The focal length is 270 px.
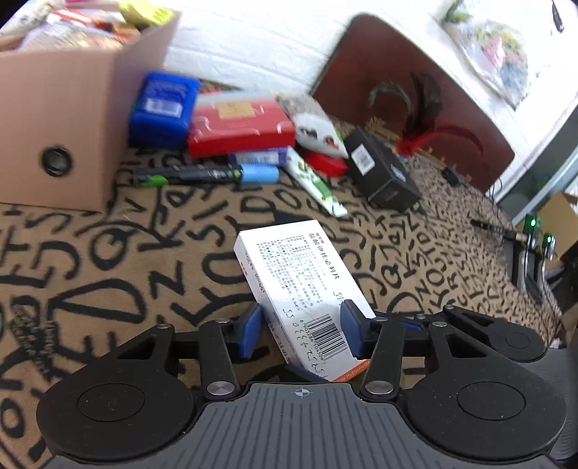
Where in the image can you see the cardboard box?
(61, 119)

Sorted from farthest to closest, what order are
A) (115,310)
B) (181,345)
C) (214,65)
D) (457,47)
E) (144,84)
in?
(457,47), (214,65), (144,84), (115,310), (181,345)

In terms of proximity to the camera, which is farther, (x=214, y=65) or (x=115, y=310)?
(x=214, y=65)

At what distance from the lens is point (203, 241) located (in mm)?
183

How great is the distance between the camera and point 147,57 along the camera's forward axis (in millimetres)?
149

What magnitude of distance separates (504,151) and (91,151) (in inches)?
44.24

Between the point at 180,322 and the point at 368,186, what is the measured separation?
261 mm

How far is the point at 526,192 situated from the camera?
5.876ft

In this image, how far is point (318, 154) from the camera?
0.327m

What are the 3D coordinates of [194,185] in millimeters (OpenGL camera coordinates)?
(-89, 50, -212)

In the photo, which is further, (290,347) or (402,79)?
(402,79)

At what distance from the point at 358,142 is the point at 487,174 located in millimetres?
828

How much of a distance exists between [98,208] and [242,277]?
4.67 inches

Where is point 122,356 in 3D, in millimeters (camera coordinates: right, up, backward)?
(-58, -36, -68)

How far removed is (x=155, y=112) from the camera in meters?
0.180

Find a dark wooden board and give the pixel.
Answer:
(415, 90)

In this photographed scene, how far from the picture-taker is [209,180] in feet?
0.717

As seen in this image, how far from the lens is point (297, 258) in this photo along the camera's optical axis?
0.181 metres

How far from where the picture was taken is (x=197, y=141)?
21.5 cm
